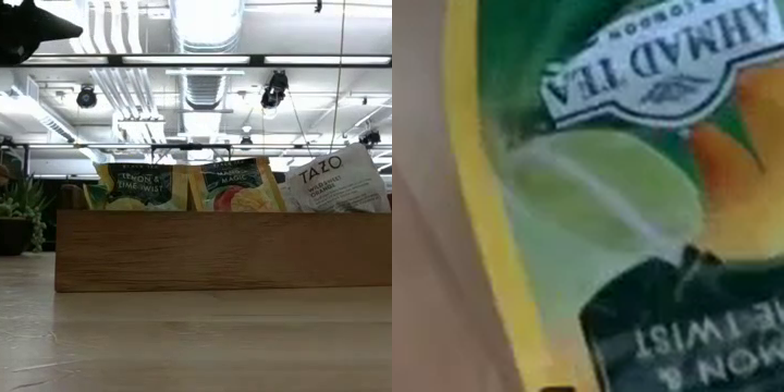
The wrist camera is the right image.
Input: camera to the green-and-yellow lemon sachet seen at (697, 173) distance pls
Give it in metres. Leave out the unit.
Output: 0.119
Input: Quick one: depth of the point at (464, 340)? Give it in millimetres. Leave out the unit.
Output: 131
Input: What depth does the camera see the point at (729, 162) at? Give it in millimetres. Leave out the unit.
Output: 118
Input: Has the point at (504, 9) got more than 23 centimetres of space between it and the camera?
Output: No.
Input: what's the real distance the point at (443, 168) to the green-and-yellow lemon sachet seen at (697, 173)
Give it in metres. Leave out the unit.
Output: 0.038
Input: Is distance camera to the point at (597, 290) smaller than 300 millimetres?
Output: Yes.
